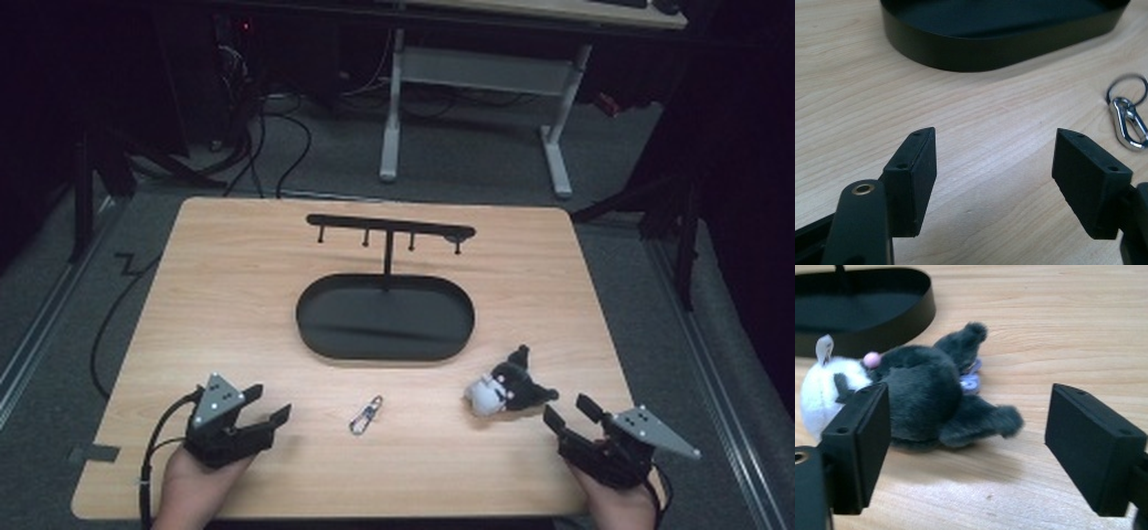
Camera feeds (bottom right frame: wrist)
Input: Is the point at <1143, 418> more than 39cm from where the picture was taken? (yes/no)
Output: No.
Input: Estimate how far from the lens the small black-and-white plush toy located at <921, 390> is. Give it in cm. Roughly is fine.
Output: About 15cm.
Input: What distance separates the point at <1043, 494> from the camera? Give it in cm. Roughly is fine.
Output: About 15cm.
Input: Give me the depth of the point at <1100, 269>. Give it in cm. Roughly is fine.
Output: About 34cm.
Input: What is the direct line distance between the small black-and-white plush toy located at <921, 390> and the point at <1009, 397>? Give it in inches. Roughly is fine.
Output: About 3in.
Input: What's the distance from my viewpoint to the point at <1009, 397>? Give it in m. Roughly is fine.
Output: About 0.20m.
